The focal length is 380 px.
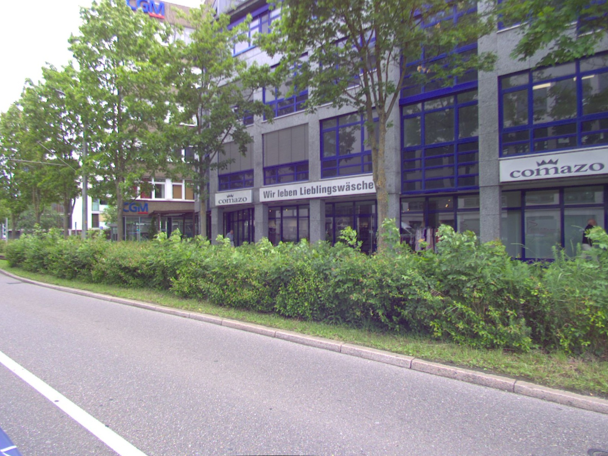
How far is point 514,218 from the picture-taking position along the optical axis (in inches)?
629

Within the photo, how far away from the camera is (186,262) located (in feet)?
27.6

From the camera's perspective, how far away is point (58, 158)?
90.7 ft

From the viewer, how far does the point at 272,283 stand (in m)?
6.68

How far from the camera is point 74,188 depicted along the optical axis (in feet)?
79.3

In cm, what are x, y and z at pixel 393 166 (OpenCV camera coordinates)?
(361, -246, 1579)

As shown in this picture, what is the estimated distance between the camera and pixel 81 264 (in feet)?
36.9

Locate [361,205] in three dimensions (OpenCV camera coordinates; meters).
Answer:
(3.00, -1.17, 20.08)

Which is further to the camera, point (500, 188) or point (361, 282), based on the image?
point (500, 188)

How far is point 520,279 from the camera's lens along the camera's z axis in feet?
15.3

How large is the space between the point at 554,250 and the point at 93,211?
62.5 m

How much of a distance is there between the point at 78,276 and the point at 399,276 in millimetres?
10790

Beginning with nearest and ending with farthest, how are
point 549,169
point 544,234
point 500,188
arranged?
point 549,169 → point 500,188 → point 544,234

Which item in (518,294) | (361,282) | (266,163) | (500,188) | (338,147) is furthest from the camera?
(266,163)

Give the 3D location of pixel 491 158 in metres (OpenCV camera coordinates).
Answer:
(6.49, -2.35, 13.68)

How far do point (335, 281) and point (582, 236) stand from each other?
11327mm

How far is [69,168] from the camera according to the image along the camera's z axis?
2320 cm

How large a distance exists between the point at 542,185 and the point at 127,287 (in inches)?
576

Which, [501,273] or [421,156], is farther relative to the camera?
[421,156]

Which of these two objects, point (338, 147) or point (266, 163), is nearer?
point (338, 147)

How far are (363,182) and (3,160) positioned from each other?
34.5 m

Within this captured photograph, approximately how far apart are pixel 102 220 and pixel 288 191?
5220 cm

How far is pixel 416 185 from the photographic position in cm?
1591
